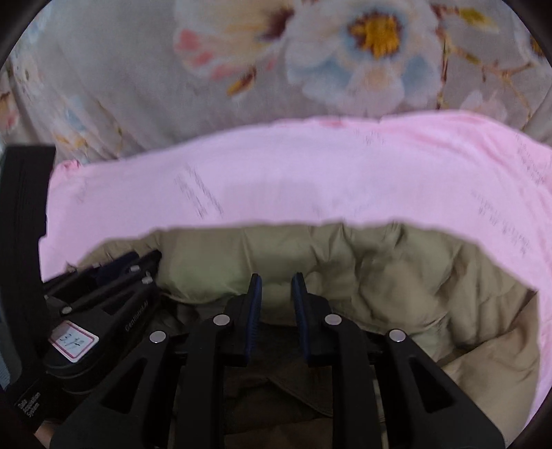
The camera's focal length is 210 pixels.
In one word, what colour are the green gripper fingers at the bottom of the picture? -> Black
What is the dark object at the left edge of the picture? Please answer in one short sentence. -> It is a black camera-like device with a cylindrical part pointing to the right.
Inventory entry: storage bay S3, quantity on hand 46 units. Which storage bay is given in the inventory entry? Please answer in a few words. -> Storage bay S3
Tell me: the spot at pixel (351, 137) or the spot at pixel (366, 170), which is nearer the camera? -> the spot at pixel (366, 170)
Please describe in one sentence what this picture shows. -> A black gripper is positioned over a crumpled olive-coloured padded item lying on a pink surface, with floral-patterned fabric behind it.
